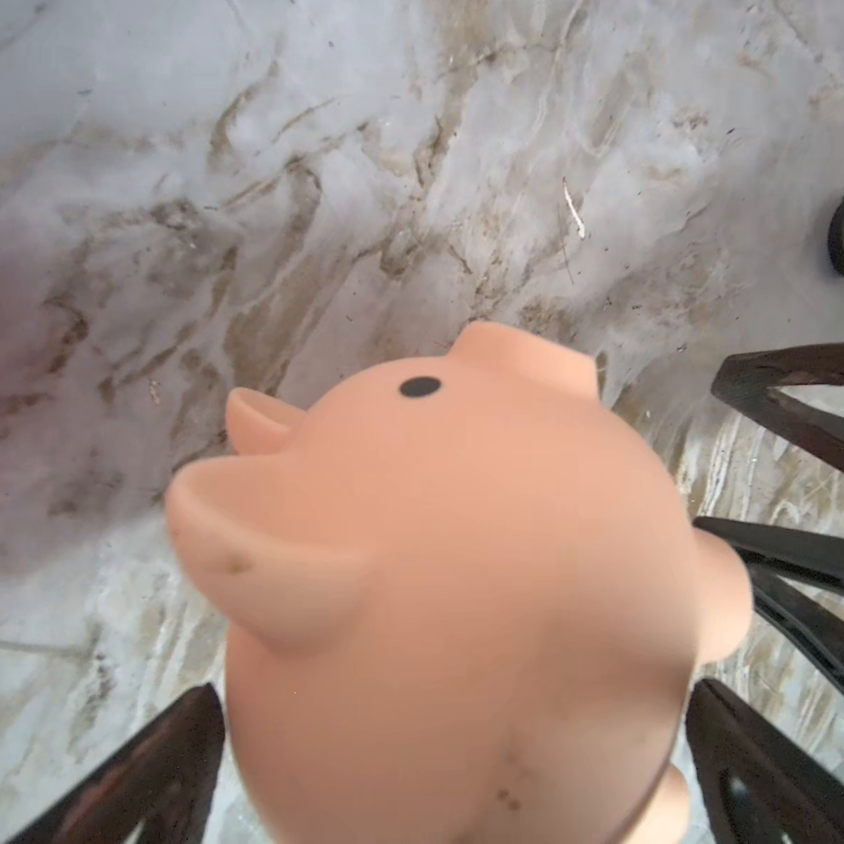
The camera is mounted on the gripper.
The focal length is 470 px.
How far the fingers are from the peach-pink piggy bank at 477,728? Roughly 0.028 metres.
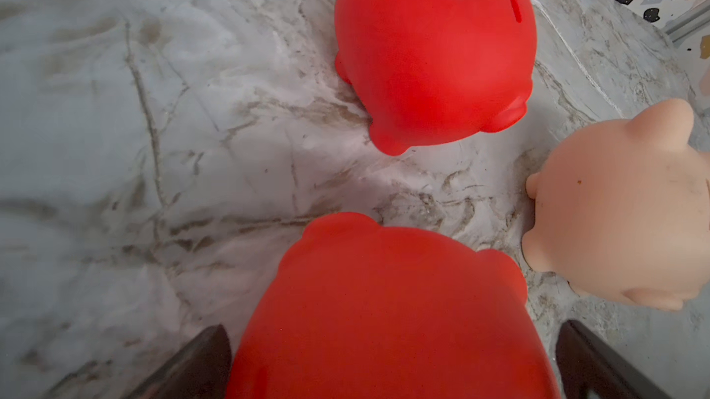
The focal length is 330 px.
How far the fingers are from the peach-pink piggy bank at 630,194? Roughly 0.162 metres.
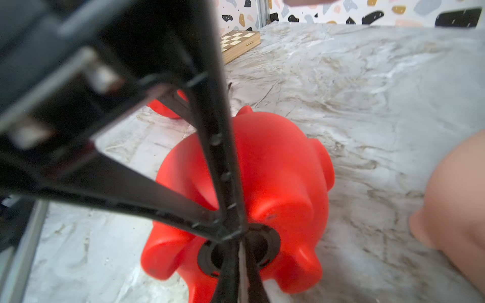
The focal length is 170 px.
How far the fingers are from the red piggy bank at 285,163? Roughly 0.052 metres.
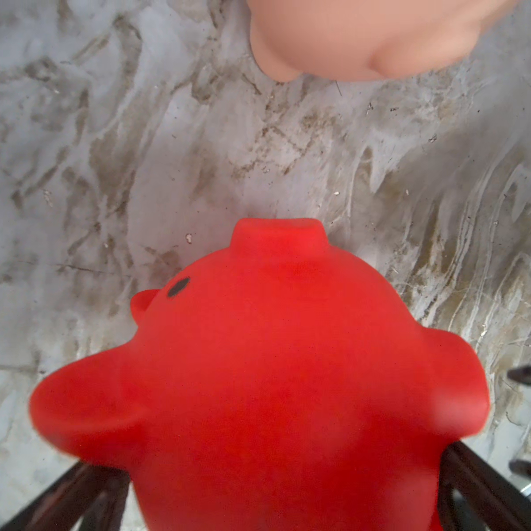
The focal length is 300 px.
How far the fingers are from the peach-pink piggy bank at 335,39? Roughly 0.113 metres.
